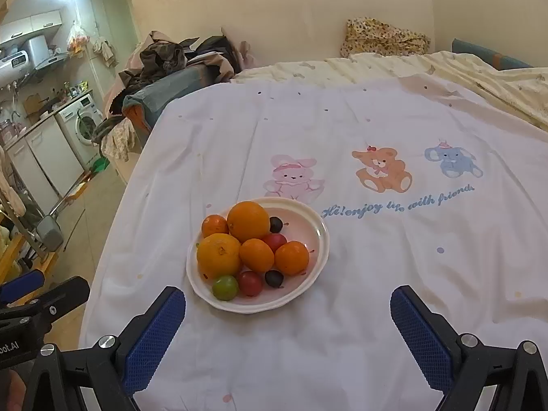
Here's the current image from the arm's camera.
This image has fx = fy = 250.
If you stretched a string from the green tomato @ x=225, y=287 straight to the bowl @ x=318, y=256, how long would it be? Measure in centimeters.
Looks like 12.2 centimeters.
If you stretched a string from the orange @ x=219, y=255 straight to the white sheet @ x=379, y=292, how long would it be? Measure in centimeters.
Looks like 19.7 centimeters.
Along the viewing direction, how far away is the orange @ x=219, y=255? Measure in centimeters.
About 29.8 centimeters.
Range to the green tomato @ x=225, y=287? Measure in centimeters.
That's 28.4 centimeters.
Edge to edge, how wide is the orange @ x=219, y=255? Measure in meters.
Just about 0.055 meters.
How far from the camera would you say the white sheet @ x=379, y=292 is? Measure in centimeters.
That's 26.9 centimeters.
